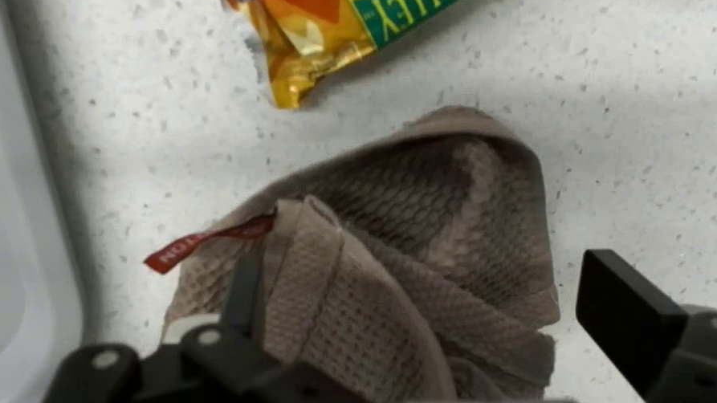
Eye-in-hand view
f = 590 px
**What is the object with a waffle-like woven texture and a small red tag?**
It is a brown cloth, like a kitchen towel.

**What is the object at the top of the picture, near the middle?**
A shiny snack wrapper

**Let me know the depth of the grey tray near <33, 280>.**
18.3 cm.

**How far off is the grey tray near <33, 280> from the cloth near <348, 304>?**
10.4 cm.

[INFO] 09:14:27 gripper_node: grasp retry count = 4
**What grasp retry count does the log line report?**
The log line reports a grasp retry count of 4.

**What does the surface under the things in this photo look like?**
It is a pale, whitish surface with small dark speckles.

